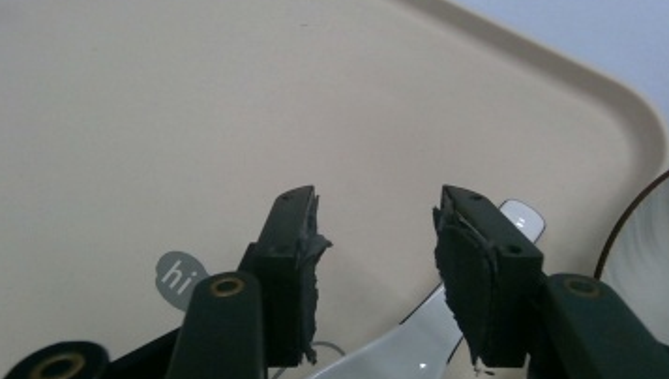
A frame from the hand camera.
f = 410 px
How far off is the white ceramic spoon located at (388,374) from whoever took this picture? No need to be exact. Somewhere near 13 centimetres.
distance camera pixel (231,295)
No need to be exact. About 7 centimetres from the camera.
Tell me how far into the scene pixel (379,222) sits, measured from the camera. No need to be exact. I'd say 16 centimetres.
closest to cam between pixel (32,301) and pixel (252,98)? Pixel (32,301) sits closer.
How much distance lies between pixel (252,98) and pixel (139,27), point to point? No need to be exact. ~9 centimetres
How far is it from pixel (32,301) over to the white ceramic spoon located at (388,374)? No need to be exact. Somewhere around 14 centimetres.
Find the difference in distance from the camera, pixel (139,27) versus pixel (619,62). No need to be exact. Roughly 4 centimetres farther from the camera.
